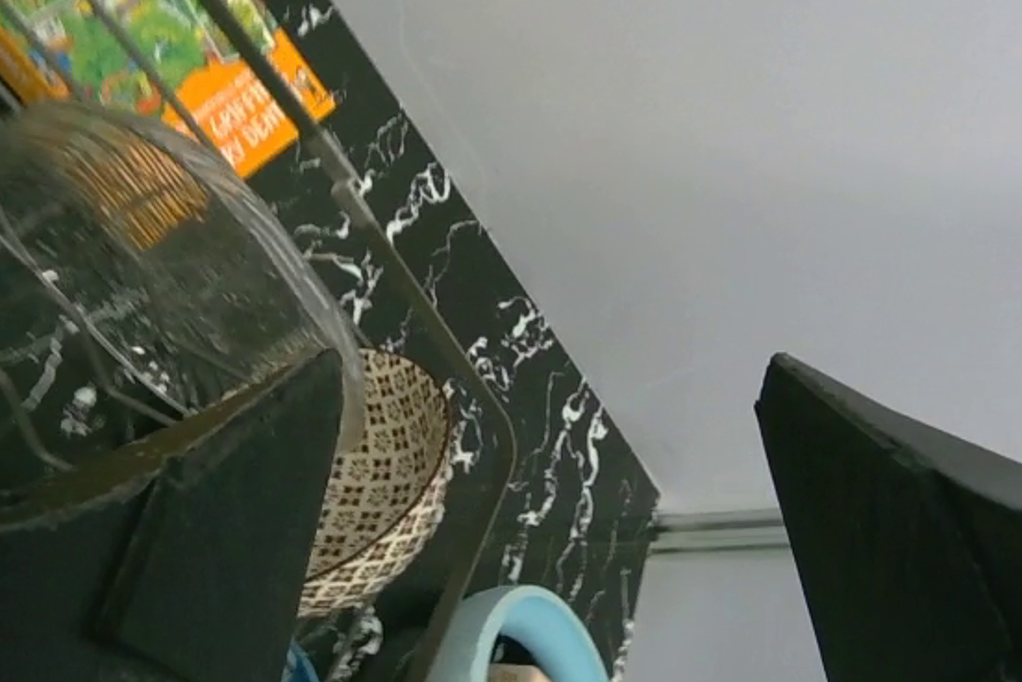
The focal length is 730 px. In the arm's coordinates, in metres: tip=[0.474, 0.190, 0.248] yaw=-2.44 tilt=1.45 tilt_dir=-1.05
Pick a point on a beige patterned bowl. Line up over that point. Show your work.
Beige patterned bowl: pixel (387, 488)
Going straight down, the gripper lands at: (31, 495)
Error right in the image ≈ 0.074 m
Error up in the image ≈ 0.002 m
Image right, in the arm's axes = (cos(yaw), sin(yaw)) = (cos(-2.44), sin(-2.44)) = (-0.764, -0.645)
Image up, in the arm's axes = (-sin(yaw), cos(yaw)) = (0.645, -0.764)
Move = error right * image right + error up * image up = 0.074 * (-0.764, -0.645) + 0.002 * (0.645, -0.764) = (-0.055, -0.049) m
Goal = tip + move = (0.474, 0.190) + (-0.055, -0.049) = (0.419, 0.141) m
Distance to move = sqrt((-0.055)^2 + (-0.049)^2) = 0.074 m
Lined up before moving (within 0.02 m)? 0.074 >= 0.02, so no
